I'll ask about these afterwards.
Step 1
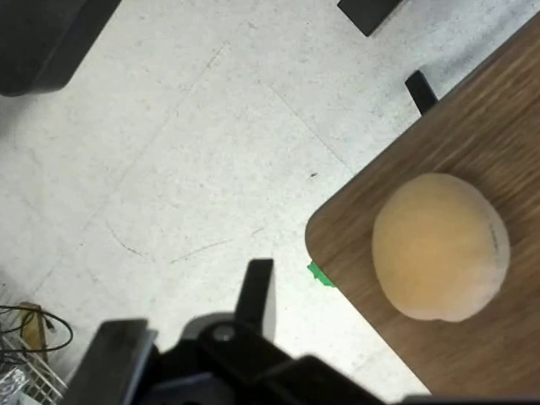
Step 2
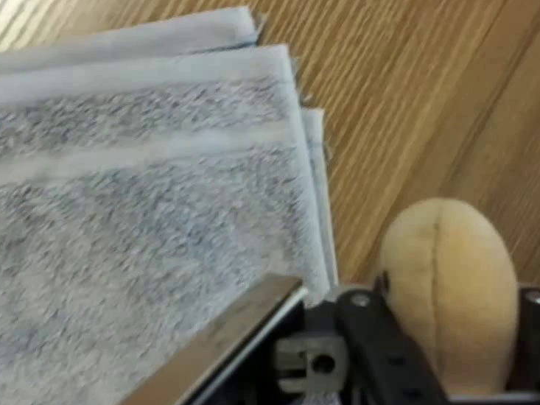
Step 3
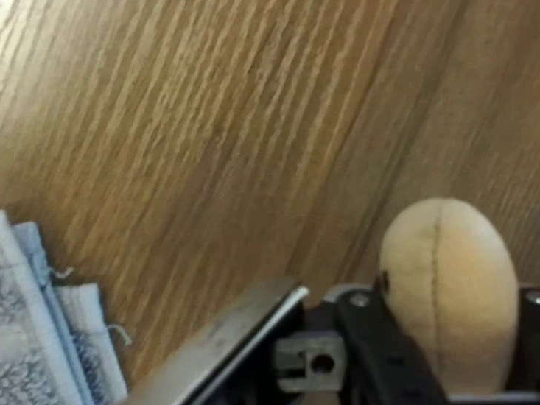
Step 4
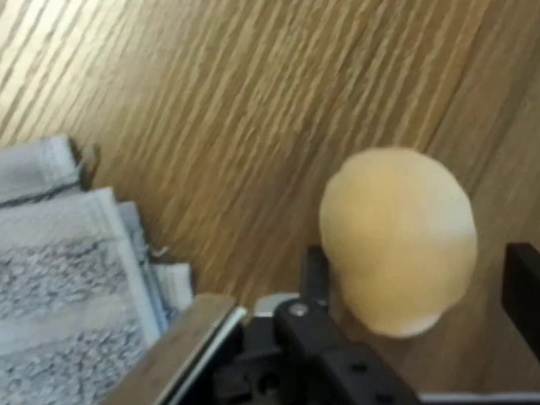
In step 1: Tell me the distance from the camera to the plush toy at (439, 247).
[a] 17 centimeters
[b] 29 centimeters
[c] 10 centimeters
[a] 17 centimeters
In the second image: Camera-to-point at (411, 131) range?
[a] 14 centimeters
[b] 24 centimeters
[b] 24 centimeters
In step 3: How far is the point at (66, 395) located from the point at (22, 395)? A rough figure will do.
1 centimeter.
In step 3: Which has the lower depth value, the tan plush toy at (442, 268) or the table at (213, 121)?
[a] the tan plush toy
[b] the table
[a] the tan plush toy
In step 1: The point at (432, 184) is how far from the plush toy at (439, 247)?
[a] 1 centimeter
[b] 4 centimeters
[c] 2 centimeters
[c] 2 centimeters
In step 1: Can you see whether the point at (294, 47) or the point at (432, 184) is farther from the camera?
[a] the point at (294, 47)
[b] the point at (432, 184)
[a] the point at (294, 47)
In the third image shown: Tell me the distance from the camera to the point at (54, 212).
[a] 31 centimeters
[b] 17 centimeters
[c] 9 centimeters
[b] 17 centimeters
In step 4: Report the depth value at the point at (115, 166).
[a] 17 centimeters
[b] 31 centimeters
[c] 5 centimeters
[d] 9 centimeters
[a] 17 centimeters
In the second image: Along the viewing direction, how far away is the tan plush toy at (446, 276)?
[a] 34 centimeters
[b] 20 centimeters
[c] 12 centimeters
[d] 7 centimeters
[c] 12 centimeters
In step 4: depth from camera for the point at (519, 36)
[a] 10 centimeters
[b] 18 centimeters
[b] 18 centimeters
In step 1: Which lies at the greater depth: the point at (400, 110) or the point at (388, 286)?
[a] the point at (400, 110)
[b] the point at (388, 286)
[a] the point at (400, 110)
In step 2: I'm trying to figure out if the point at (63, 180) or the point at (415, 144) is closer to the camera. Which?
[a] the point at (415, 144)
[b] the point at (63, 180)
[b] the point at (63, 180)
